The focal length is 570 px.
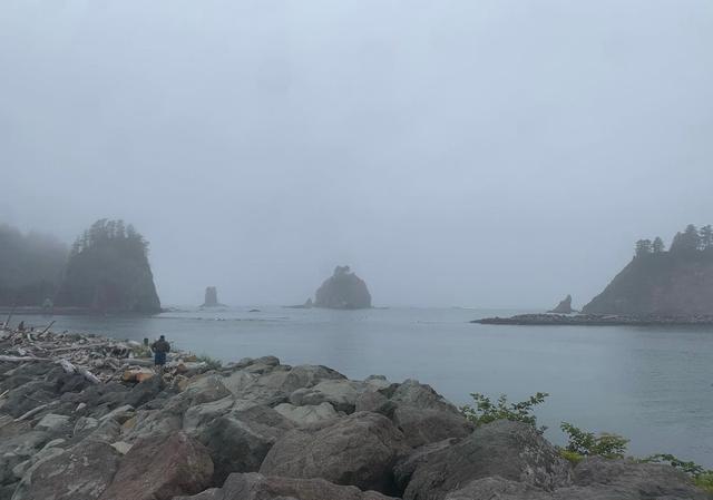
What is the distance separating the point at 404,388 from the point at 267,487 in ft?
23.7

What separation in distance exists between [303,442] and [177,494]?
1621 millimetres

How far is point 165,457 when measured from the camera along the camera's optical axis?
733 centimetres

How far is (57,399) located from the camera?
17.2 metres

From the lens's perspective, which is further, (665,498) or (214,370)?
(214,370)

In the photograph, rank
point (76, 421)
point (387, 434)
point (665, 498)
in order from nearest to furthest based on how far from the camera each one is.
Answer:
point (665, 498) → point (387, 434) → point (76, 421)

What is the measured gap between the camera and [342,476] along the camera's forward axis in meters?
6.68

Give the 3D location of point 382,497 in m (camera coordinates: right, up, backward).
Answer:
(0.27, -2.56, -5.93)

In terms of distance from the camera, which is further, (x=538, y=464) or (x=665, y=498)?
(x=538, y=464)

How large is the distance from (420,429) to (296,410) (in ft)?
8.62

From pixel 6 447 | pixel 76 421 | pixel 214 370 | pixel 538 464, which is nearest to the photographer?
pixel 538 464

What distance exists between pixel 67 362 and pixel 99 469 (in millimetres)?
14519

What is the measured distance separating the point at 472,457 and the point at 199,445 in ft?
12.0

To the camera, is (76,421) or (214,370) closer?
(76,421)

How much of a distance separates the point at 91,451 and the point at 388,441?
14.2ft

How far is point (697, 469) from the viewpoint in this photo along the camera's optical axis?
8.76 m

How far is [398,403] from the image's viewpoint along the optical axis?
32.9 feet

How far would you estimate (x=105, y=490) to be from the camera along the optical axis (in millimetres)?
7516

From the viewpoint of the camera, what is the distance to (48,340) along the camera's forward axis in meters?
30.6

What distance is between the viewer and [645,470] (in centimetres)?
589

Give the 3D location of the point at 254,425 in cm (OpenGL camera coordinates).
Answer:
(-153, -264, -856)

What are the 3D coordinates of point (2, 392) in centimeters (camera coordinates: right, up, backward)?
(-1188, -479, -1920)

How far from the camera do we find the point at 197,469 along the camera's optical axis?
23.7 ft
